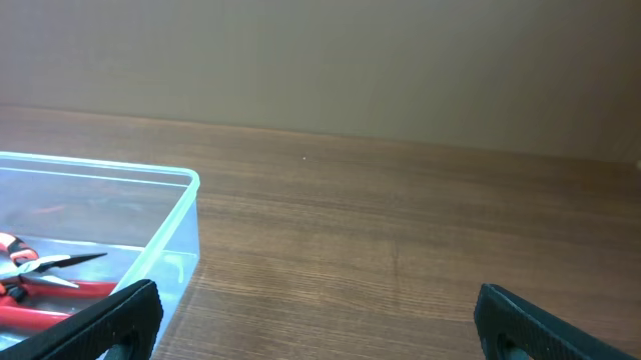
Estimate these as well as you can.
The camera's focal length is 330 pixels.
> I want to know the distance between the gripper fingertips and the container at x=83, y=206. (in inches)
~12.8 inches.
> What's the straight-line gap from fingertip to the pliers (inches)?
~12.0 inches.
